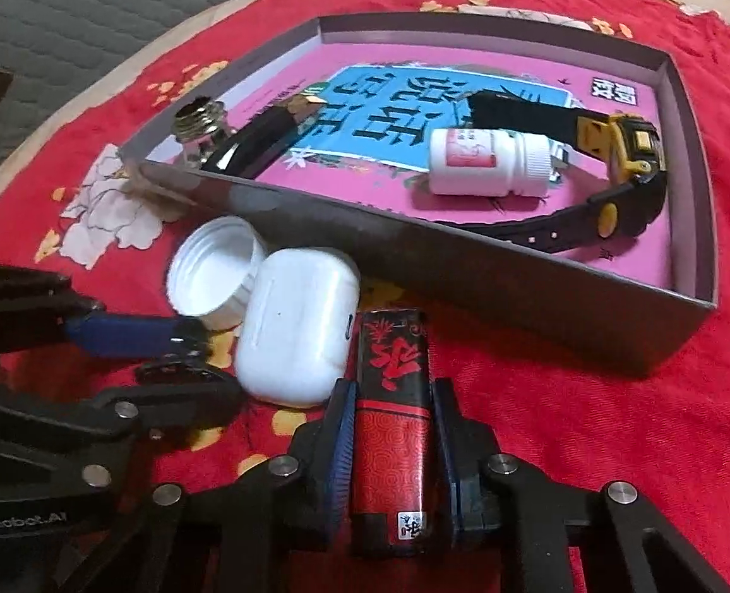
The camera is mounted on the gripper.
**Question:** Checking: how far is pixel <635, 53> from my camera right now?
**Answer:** Pixel <635, 53> sits about 0.180 m away.

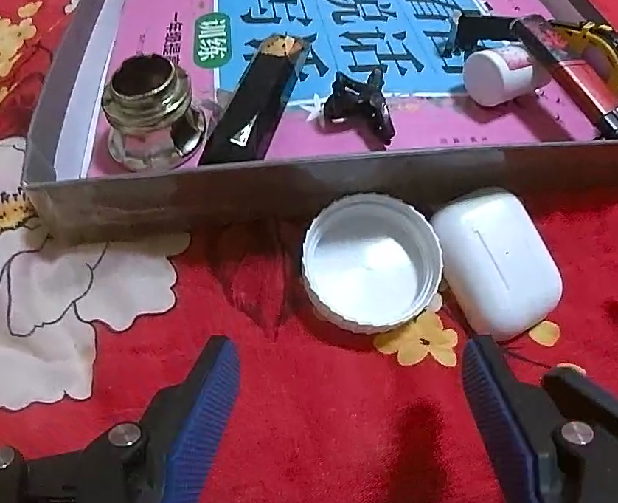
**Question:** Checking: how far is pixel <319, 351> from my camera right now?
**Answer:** Pixel <319, 351> sits about 0.156 m away.

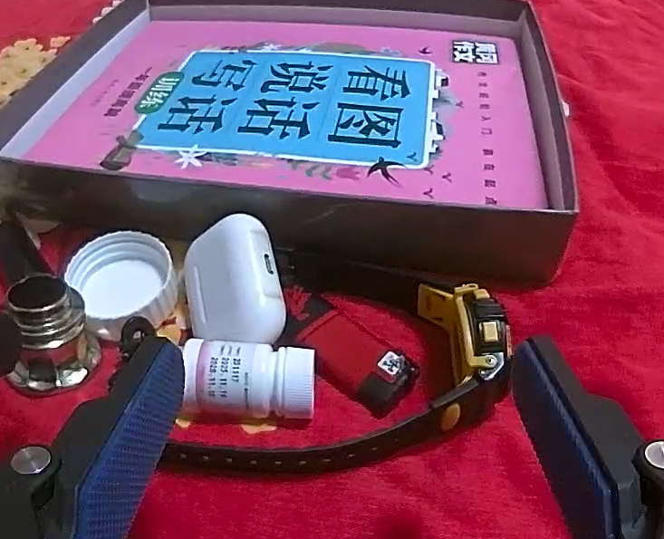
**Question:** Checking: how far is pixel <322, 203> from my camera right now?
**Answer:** Pixel <322, 203> sits about 0.220 m away.

